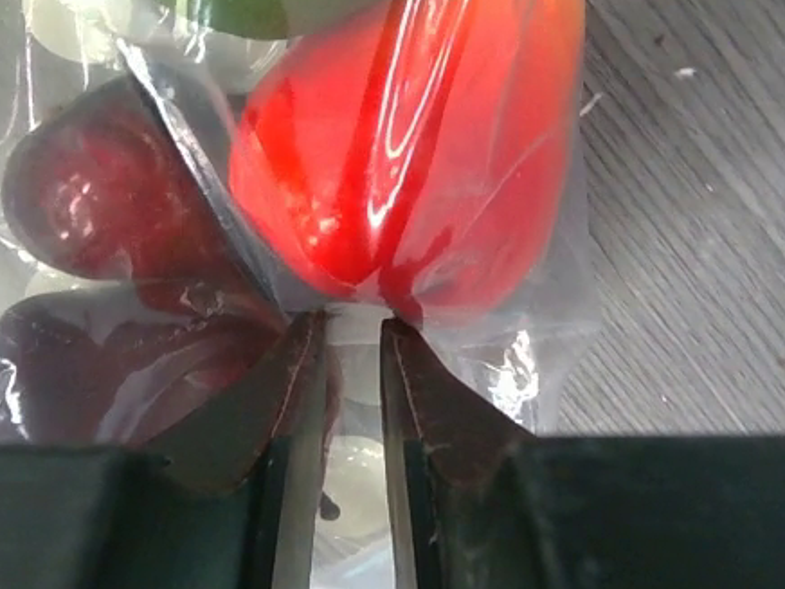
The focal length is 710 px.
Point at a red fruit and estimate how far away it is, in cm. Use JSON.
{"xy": [400, 155], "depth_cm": 11.0}
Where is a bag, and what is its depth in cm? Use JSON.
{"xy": [96, 222], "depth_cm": 14.9}
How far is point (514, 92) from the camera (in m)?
0.12
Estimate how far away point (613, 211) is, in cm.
16.4
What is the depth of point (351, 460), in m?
0.20
